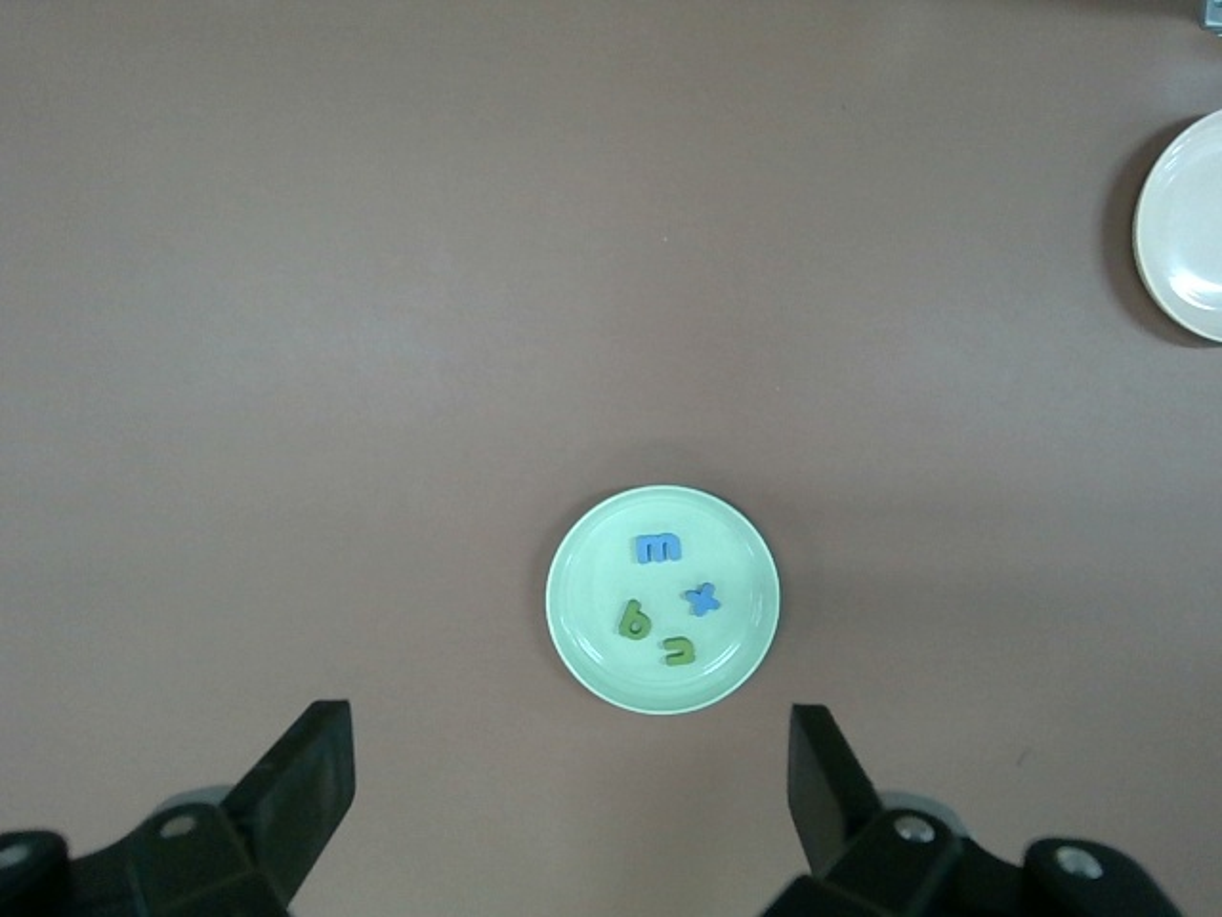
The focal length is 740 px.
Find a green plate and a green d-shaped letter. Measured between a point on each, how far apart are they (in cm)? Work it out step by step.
Green plate: at (663, 587), depth: about 65.1 cm
Green d-shaped letter: at (634, 625), depth: about 65.1 cm
Difference in the image plane: about 4.2 cm
Depth difference = 65.1 - 65.1 = 0.0 cm
Straight-line distance = sqrt(difference in the image plane^2 + depth difference^2) = sqrt(4.2^2 + 0.0^2) = 4.2 cm
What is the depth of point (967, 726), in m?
0.670
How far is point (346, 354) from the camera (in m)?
0.634
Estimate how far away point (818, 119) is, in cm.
62.4
